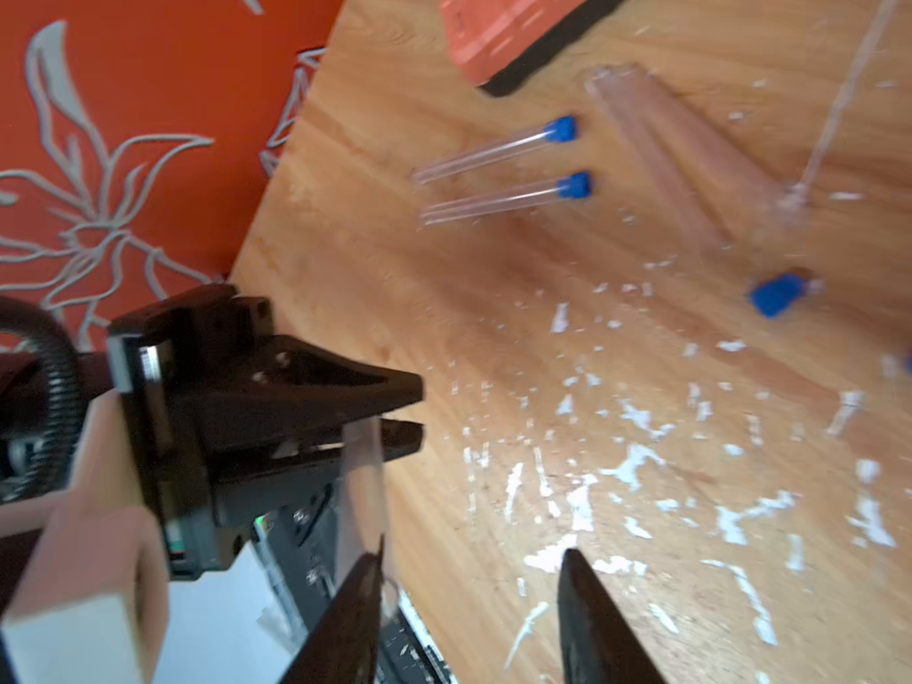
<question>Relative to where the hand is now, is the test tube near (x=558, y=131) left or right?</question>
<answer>Right for the test tube near (x=558, y=131).</answer>
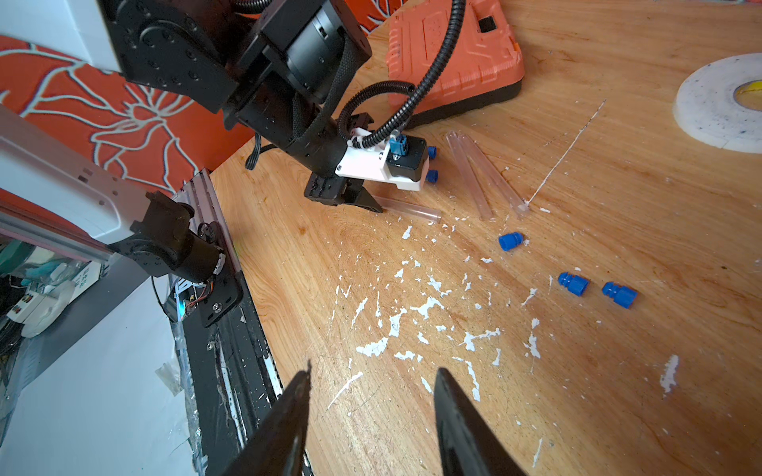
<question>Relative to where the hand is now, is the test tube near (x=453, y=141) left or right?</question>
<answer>Right for the test tube near (x=453, y=141).</answer>
